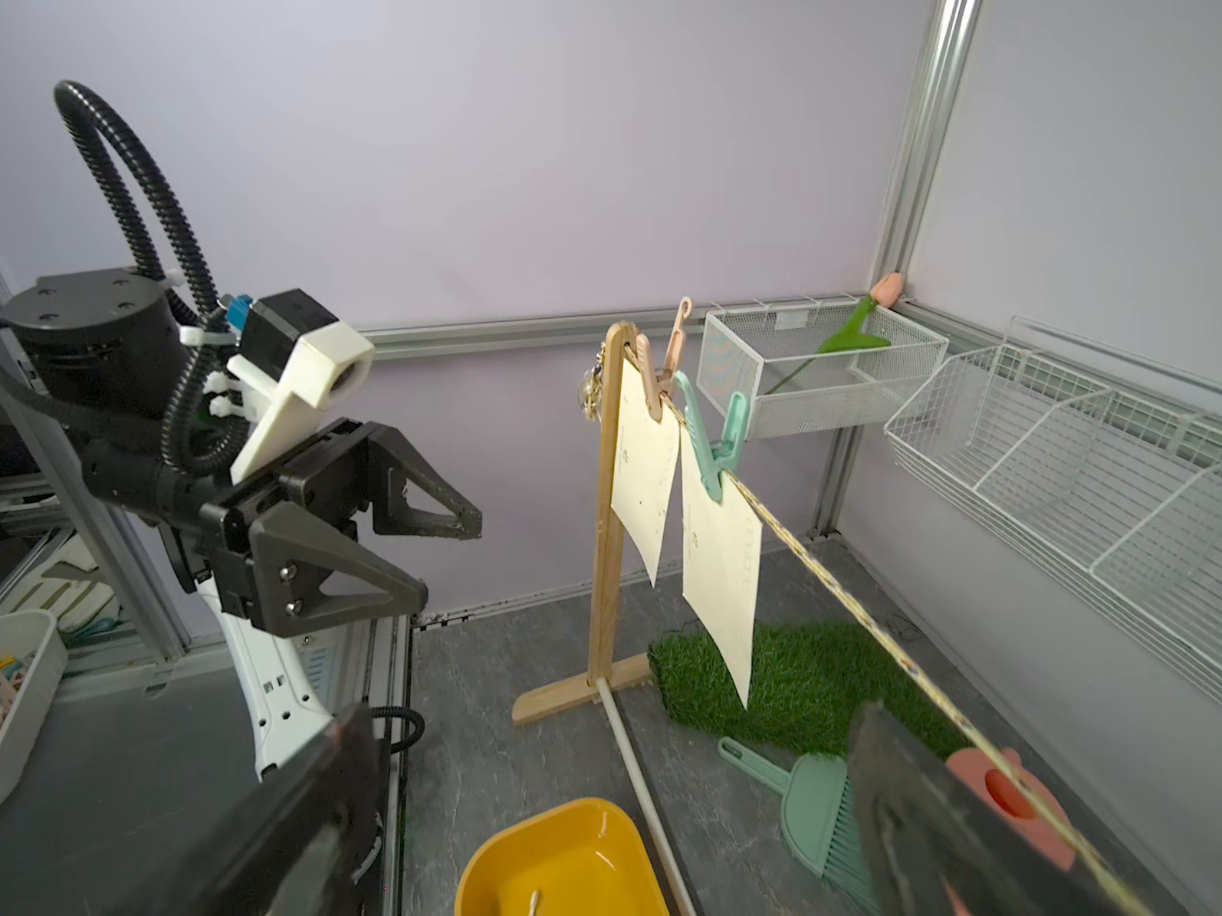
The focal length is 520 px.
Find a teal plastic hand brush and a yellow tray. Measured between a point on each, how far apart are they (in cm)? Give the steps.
Teal plastic hand brush: pixel (819, 828), depth ≈ 52.4 cm
Yellow tray: pixel (574, 853), depth ≈ 50.2 cm
Gap in the image plane ≈ 24.8 cm
Depth gap = 52.4 − 50.2 = 2.2 cm
Total distance = √(gap in the image plane² + depth gap²) = √(24.8² + 2.2²) = 24.9 cm
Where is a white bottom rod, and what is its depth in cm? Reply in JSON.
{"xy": [605, 694], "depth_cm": 63.0}
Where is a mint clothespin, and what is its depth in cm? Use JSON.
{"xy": [717, 458], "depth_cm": 28.0}
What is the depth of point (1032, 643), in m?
0.611
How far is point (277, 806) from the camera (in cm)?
6.9
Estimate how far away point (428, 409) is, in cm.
64.4
